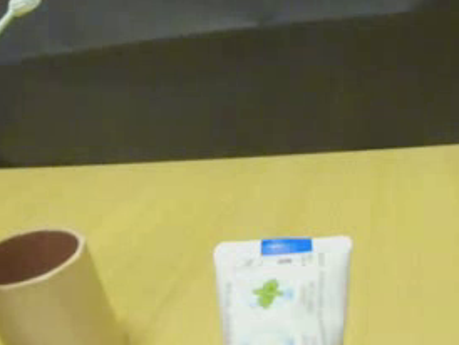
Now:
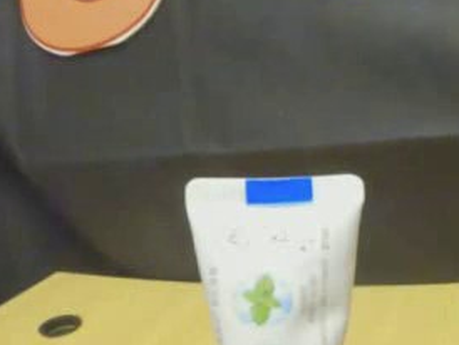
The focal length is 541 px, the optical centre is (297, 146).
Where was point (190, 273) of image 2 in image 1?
[45, 154]
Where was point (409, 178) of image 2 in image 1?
[197, 64]
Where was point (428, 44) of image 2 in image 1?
out of view
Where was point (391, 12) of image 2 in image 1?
out of view
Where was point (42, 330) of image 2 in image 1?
out of view
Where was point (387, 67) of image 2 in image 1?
out of view
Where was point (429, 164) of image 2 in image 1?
[212, 53]
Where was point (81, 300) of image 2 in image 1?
out of view
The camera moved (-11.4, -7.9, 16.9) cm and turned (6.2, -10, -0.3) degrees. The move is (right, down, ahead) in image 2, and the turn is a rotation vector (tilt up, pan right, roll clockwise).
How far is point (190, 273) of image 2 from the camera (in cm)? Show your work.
Match in image 1: (45, 154)
Lens distortion: too large to triangulate
Estimated depth ~ 62.8 cm
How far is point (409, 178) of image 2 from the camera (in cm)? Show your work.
Match in image 1: (197, 64)
Lens distortion: too large to triangulate
Estimated depth ~ 50.8 cm
